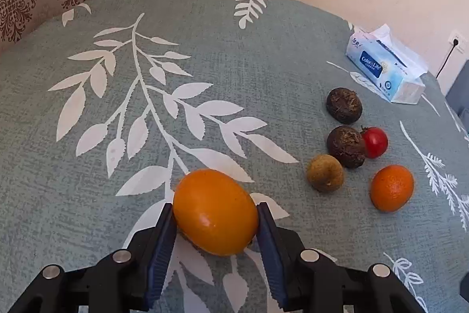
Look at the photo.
If the smooth orange at [214, 211] is ranked as more distant from the camera than the red tomato at [376, 140], is that ranking wrong or correct?

Wrong.

If objects in the photo were listed from top to bottom, which of the red tomato at [376, 140] or the smooth orange at [214, 211] would come later?

The smooth orange.

Is it false that the tissue box at [387, 62] sits right of the photo's centre?

No.

Reading the picture as a north-up map, is the red tomato at [376, 140] further south than the smooth orange at [214, 211]?

No.

If a vertical line is drawn on the image halfway between the smooth orange at [214, 211] and the red tomato at [376, 140], is the red tomato at [376, 140] to its right or left?

Right.

Claim one: the red tomato at [376, 140] sits left of the smooth orange at [214, 211]. Claim two: the red tomato at [376, 140] sits right of the smooth orange at [214, 211]. Which claim is false, the first claim or the second claim?

The first claim.

